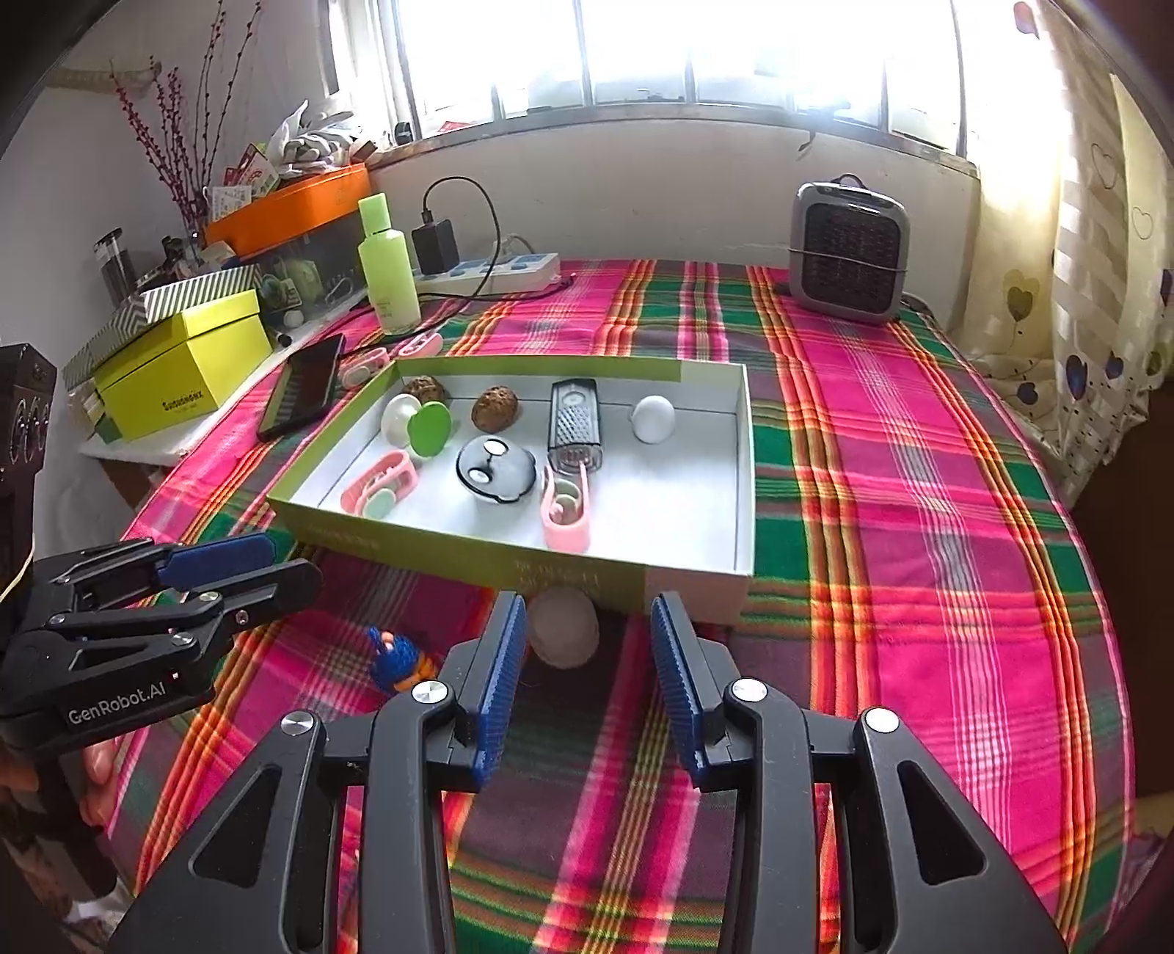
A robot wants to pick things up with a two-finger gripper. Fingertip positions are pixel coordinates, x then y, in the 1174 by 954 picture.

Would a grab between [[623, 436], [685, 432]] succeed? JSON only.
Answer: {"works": true}

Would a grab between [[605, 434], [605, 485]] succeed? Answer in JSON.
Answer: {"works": false, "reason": "misses"}

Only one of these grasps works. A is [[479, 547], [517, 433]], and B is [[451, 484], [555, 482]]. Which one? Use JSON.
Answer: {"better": "A", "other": "blocked"}

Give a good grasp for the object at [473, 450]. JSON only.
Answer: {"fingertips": [[474, 542], [516, 436]]}

